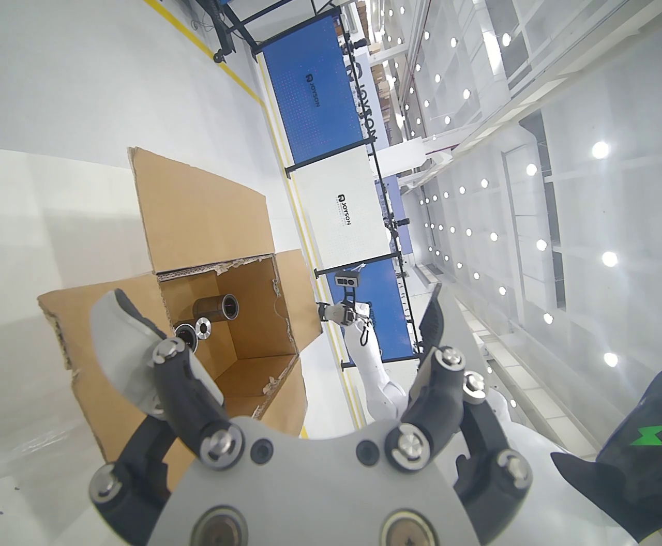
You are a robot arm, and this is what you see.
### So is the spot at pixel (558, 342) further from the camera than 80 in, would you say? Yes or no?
Yes

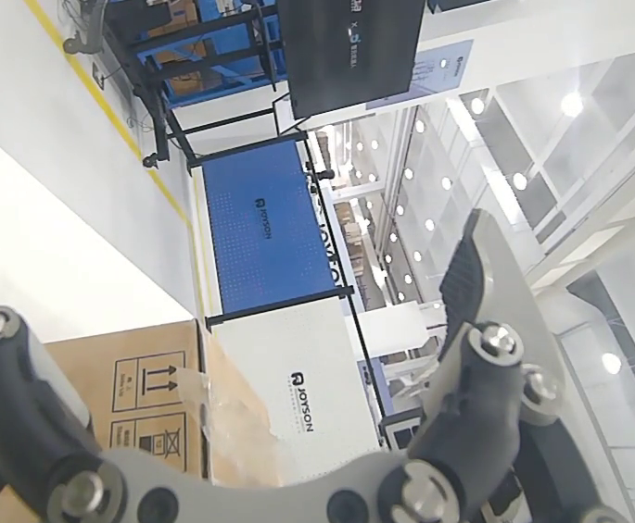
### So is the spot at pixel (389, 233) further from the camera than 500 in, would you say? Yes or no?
No

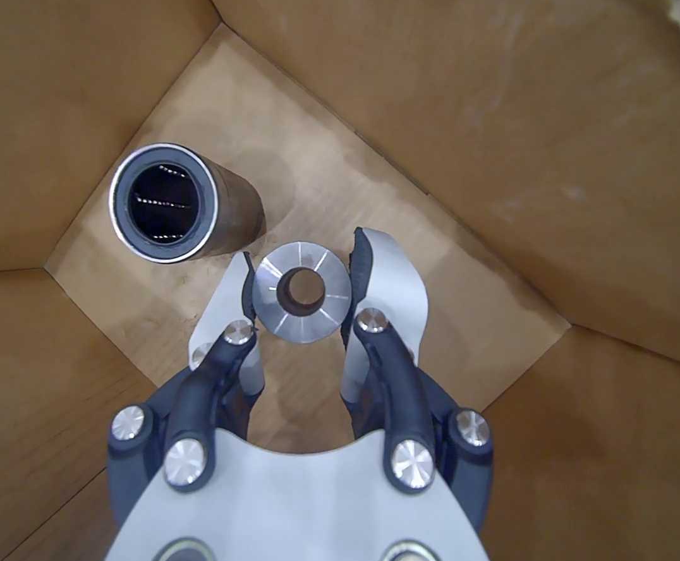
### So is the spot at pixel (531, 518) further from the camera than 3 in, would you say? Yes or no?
Yes

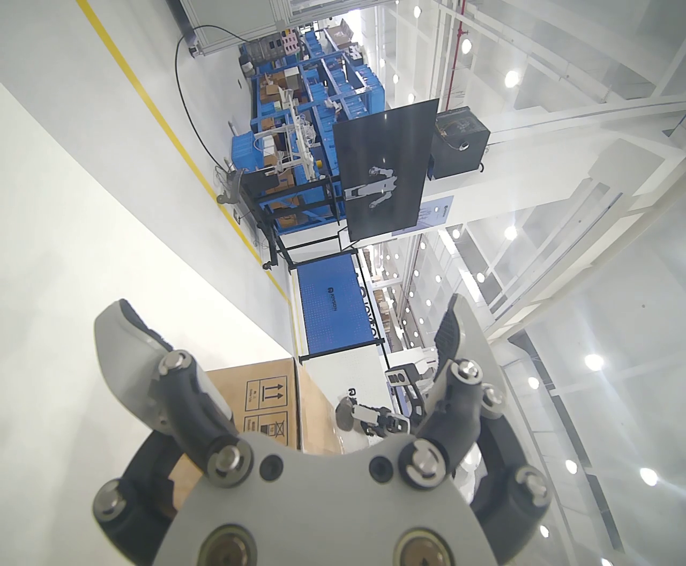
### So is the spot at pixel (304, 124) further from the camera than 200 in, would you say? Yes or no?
No

